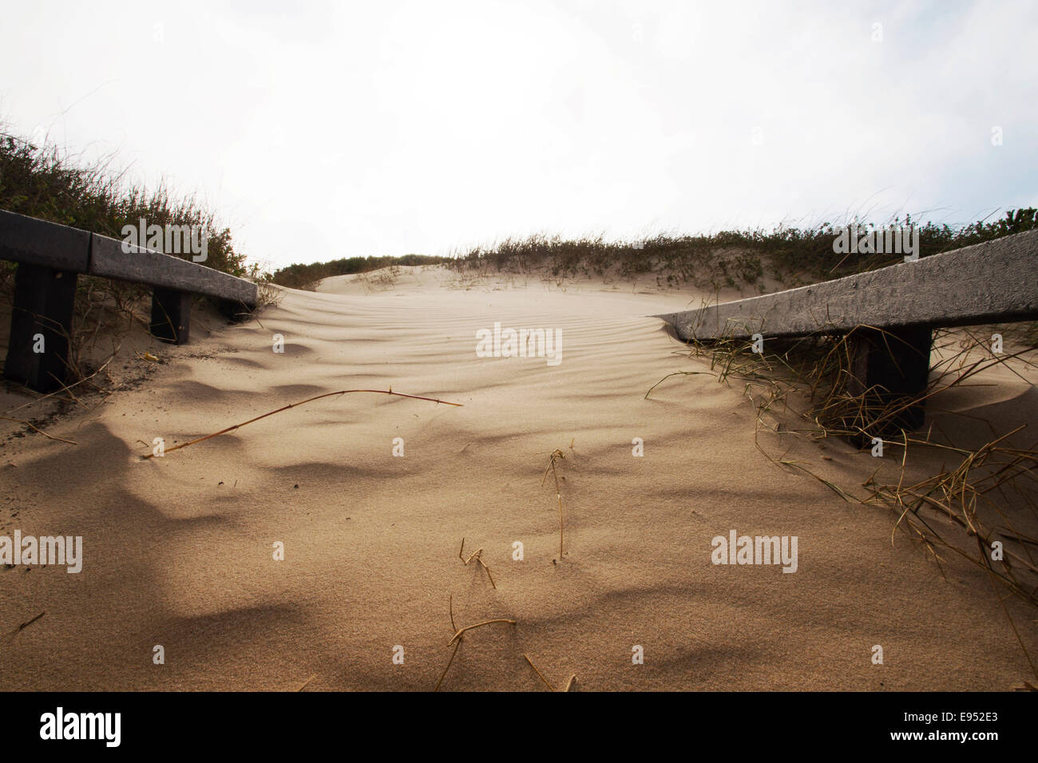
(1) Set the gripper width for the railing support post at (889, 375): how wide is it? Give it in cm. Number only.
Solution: 12
